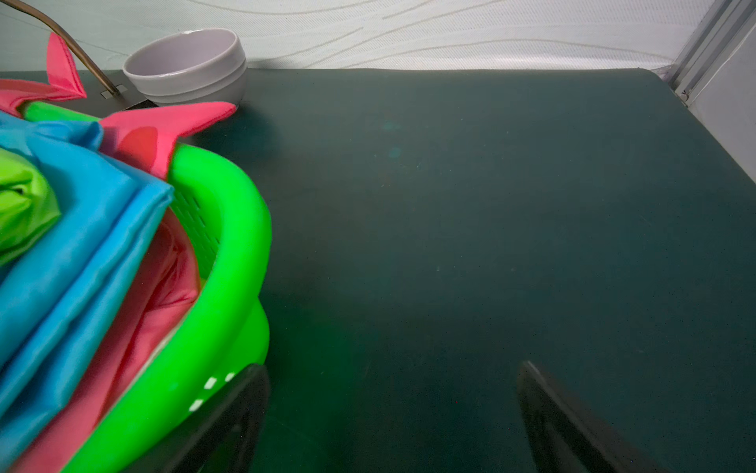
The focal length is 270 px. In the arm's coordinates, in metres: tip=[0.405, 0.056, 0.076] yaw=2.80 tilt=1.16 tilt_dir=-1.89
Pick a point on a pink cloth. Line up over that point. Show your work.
Pink cloth: pixel (124, 345)
Going straight down, the gripper lands at: (388, 414)
Gap right in the picture ~ -0.109 m
Gap up in the picture ~ 0.014 m
Picture right, in the arm's axes = (cos(yaw), sin(yaw)) = (cos(2.80), sin(2.80)) = (-0.942, 0.335)
Picture up, in the arm's axes = (-sin(yaw), cos(yaw)) = (-0.335, -0.942)
Move = gap right * picture right + gap up * picture up = -0.109 * (-0.942, 0.335) + 0.014 * (-0.335, -0.942) = (0.098, -0.050) m
Target = tip + move = (0.405, 0.056) + (0.098, -0.050) = (0.503, 0.006) m
Distance to move = sqrt(0.098**2 + (-0.050)**2) = 0.110 m
Lined up already (within 0.02 m)? 0.110 >= 0.02, so no
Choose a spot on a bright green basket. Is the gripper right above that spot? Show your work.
Bright green basket: pixel (221, 337)
Going straight down, the gripper lands at: (388, 414)
Gap right in the picture ~ -0.044 m
Gap up in the picture ~ 0.004 m
Picture right, in the arm's axes = (cos(yaw), sin(yaw)) = (cos(2.80), sin(2.80)) = (-0.942, 0.335)
Picture up, in the arm's axes = (-sin(yaw), cos(yaw)) = (-0.335, -0.942)
Move = gap right * picture right + gap up * picture up = -0.044 * (-0.942, 0.335) + 0.004 * (-0.335, -0.942) = (0.040, -0.019) m
Target = tip + move = (0.405, 0.056) + (0.040, -0.019) = (0.445, 0.037) m
Distance to move = sqrt(0.040**2 + (-0.019)**2) = 0.044 m
Lined up (within 0.02 m)? 0.044 >= 0.02, so no
